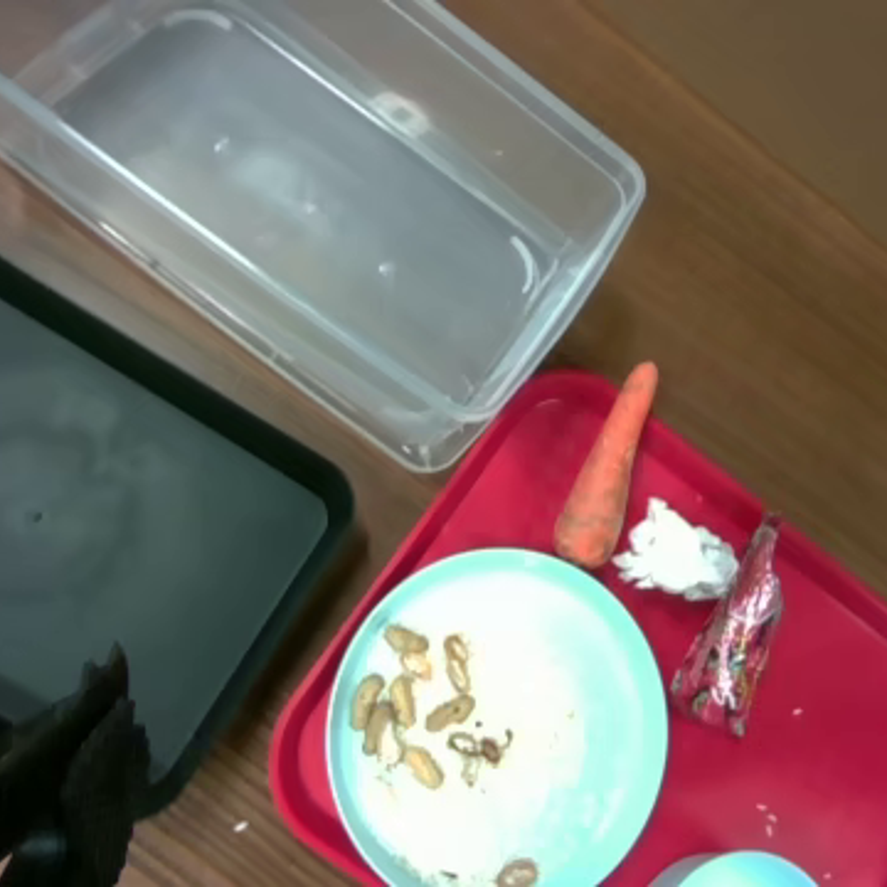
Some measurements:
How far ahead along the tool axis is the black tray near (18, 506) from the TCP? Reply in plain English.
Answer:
Ignoring sideways offset, the black tray near (18, 506) is ahead of the fingertips along the gripper's axis by 266mm.
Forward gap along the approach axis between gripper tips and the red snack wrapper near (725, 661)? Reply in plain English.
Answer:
The gripper's remaining advance to be level with the red snack wrapper near (725, 661) is 305mm.
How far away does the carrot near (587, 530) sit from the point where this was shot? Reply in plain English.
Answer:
The depth of the carrot near (587, 530) is 451mm.
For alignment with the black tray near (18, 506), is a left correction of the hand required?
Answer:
yes
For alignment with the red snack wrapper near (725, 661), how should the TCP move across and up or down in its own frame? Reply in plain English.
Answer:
Aligning the claw with the red snack wrapper near (725, 661) in the gripper's own frame takes 120mm to the right and 257mm down.
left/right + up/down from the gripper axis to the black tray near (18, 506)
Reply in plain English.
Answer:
In the gripper's own frame, pointing the fingers straight at the black tray near (18, 506) calls for a shift of 250mm to the left and 126mm down.
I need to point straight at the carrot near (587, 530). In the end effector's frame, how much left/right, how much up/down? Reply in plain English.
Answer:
To center the carrot near (587, 530) on the tool axis, the gripper moves 34mm to the right and 170mm down.
